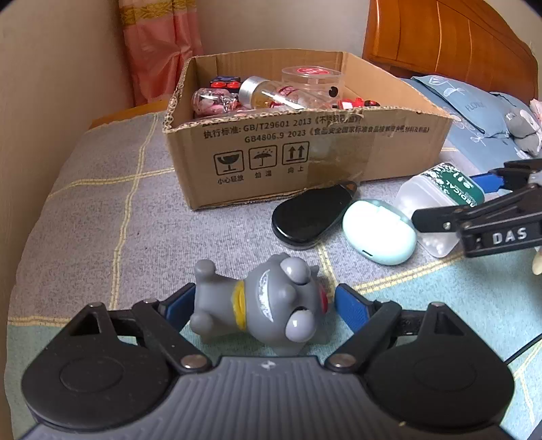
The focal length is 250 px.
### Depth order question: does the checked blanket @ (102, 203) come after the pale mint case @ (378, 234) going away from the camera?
Yes

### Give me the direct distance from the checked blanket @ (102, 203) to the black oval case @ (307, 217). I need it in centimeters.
Around 19 centimeters

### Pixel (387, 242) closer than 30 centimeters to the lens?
Yes

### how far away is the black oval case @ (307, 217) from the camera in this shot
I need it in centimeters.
Around 18 centimeters

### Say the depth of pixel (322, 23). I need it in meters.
Around 0.81 meters

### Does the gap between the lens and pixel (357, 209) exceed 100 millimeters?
Yes

